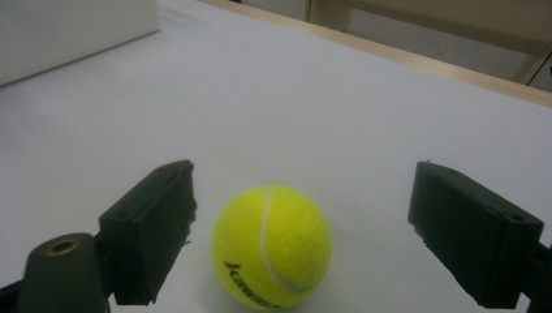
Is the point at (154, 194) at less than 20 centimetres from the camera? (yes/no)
Yes
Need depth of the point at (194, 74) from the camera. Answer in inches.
14.3
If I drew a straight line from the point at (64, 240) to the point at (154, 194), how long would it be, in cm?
2.1
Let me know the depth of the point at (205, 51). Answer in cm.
41.0
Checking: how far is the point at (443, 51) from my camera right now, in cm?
179.3
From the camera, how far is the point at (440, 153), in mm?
275
